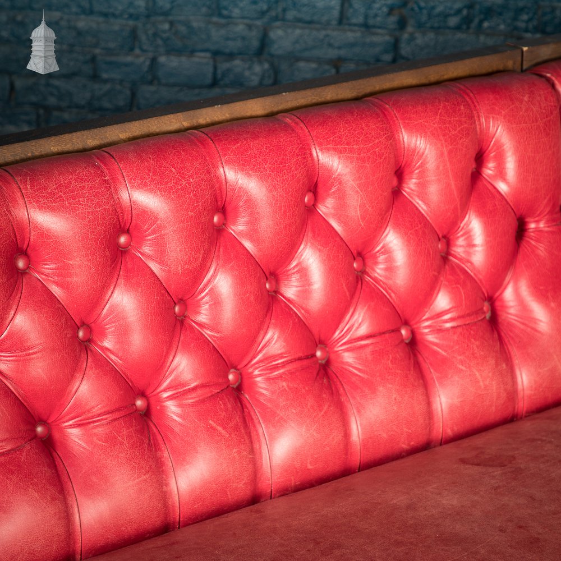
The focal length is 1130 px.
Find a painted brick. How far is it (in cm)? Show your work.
Position in the image: (329, 44)
Opposite edges: (268, 39), (394, 47)
Size in pixels = √((394 - 268)² + (47 - 39)²) = 126 px
Actual size ≈ 21.5 cm
Depth = focal length · actual size / size in pixels = 1130 · 21.5 / 126 = 192.8 cm
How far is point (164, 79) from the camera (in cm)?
201.3
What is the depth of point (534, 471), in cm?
115.5
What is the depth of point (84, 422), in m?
1.114
